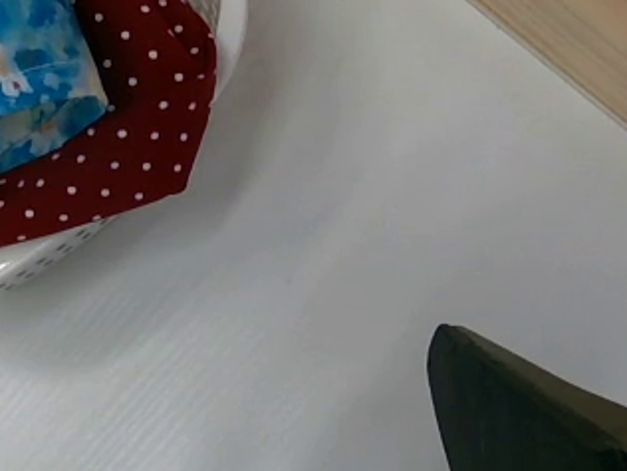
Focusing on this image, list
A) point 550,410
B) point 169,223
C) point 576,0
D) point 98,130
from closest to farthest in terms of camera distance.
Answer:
1. point 550,410
2. point 98,130
3. point 576,0
4. point 169,223

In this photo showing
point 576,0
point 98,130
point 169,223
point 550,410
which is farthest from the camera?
point 169,223

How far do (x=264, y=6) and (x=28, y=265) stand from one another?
0.19 metres

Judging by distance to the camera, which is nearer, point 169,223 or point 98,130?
point 98,130

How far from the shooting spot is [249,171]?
1.272ft

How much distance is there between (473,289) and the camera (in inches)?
14.55

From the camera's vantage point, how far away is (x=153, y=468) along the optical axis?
1.154 feet

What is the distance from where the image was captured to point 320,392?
1.177ft

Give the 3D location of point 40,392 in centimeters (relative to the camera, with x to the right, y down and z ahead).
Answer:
(-13.2, 7.6, 36.2)

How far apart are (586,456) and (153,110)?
0.711ft

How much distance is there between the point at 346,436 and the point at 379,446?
0.01 metres

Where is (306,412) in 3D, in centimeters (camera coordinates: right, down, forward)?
(-0.4, 8.1, 35.7)

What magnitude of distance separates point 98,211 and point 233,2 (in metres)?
0.10

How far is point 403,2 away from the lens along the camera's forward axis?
16.10 inches

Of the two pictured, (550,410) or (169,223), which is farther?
(169,223)

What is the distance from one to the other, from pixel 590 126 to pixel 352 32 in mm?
124

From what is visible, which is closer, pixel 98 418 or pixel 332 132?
pixel 98 418

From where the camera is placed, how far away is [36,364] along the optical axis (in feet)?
1.20

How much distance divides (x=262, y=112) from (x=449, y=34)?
10.2 cm

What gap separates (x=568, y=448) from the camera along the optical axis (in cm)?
9.6

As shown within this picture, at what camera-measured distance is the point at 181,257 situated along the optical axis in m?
0.38

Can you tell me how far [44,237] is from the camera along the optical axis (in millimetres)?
292

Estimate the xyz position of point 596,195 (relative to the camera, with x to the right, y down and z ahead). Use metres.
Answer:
(0.130, -0.018, 0.379)
